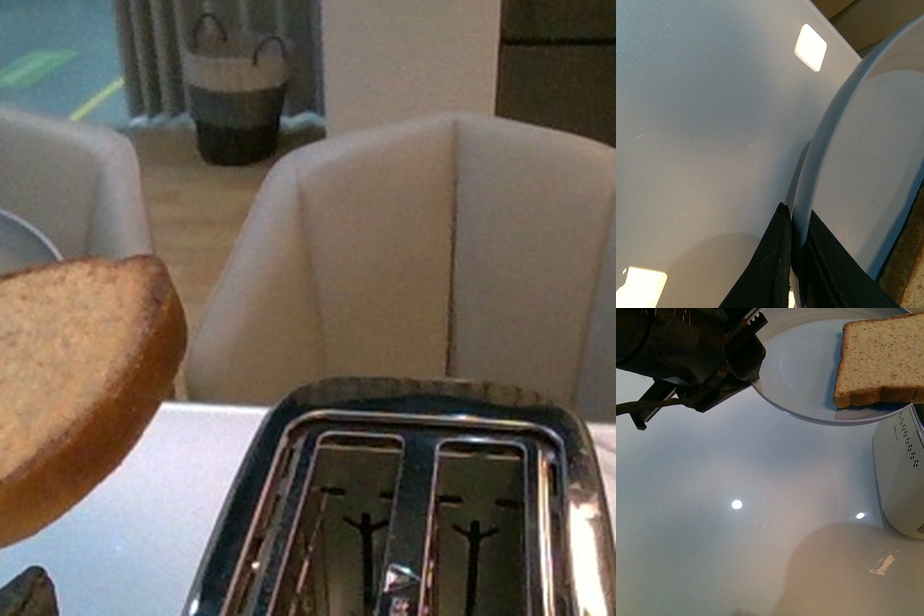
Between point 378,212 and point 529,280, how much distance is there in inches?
6.31

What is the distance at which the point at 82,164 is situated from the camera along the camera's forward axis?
3.103 ft

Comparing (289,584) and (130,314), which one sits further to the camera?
(289,584)

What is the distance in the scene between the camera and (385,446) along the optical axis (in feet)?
1.305

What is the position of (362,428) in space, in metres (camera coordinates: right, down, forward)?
(0.025, 0.054, 0.402)

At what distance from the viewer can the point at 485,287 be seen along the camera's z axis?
898 millimetres

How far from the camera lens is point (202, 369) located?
820mm

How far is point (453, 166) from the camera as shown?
89.8cm

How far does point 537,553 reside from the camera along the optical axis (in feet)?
1.087

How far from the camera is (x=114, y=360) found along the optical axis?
0.236 meters

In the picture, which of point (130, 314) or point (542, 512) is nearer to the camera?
point (130, 314)

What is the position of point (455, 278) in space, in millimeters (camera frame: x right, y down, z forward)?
(148, -28, 909)

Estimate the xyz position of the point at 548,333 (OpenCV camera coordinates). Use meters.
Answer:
(0.237, 0.025, 0.881)

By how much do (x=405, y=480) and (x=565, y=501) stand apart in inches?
2.56

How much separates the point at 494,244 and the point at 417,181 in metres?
0.097

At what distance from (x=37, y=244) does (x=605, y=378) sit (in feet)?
2.129

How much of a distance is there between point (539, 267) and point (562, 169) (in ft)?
0.307

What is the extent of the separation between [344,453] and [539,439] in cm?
8.7

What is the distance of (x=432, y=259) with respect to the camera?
90.3 cm

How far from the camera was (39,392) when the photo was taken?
0.773 feet
